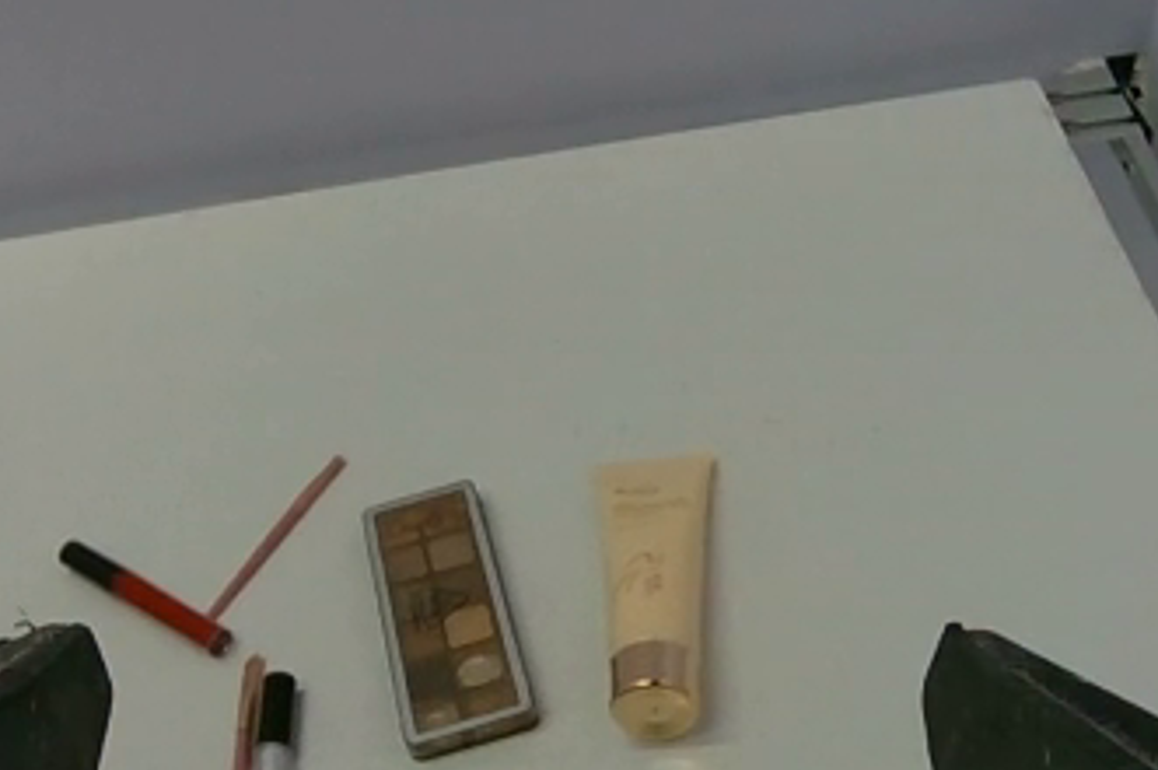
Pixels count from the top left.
Q1. After rotating the frame by 180°, which direction from the beige tube at column 652, row 502, left or right, would you look to find the palette at column 442, row 607?
A1. right

Q2. Between the red gloss stick at column 85, row 561 and the palette at column 442, row 607, which has the larger pixel column number, counting from the image's left edge: the red gloss stick at column 85, row 561 or the palette at column 442, row 607?
A2. the palette

Q3. If the red gloss stick at column 85, row 561's image x-coordinate (increasing rightward) were mistakenly reported using the beige tube at column 652, row 502's, would the value be too large or too small?
A3. too large

